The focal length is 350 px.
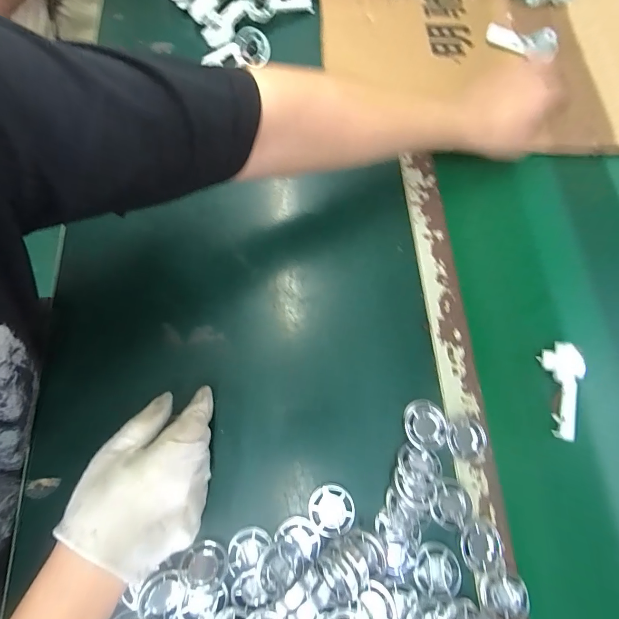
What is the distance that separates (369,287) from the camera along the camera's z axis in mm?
387

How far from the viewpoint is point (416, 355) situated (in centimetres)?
36.2

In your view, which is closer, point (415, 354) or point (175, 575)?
point (175, 575)

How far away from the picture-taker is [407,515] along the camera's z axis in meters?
0.300

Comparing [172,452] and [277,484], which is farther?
[277,484]

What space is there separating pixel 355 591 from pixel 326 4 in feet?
2.357

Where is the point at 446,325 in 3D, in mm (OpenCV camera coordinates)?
(147, 18, 375)

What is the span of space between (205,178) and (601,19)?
2.200 feet

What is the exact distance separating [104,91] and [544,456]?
0.485 m

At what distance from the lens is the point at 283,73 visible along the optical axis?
26.6 centimetres

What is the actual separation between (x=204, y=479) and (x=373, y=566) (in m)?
0.155

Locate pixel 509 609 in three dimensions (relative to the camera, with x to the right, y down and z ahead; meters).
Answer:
(0.169, 0.253, 0.293)

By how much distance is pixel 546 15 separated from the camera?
516mm

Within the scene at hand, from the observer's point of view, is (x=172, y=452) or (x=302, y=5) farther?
(x=302, y=5)

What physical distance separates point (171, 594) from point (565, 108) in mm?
628

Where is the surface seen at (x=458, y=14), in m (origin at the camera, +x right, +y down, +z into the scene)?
(0.218, -0.432, 0.511)

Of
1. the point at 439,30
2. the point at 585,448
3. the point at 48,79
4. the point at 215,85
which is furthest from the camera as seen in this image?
the point at 439,30

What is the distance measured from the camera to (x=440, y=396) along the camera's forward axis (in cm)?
34.7

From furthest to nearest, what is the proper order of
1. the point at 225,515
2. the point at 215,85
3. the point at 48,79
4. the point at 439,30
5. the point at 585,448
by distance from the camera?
1. the point at 439,30
2. the point at 585,448
3. the point at 225,515
4. the point at 215,85
5. the point at 48,79

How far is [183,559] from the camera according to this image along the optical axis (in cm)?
28.8

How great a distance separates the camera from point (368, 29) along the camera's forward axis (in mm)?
518

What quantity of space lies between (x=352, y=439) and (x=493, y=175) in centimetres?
35.4

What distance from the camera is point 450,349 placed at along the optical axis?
367 mm
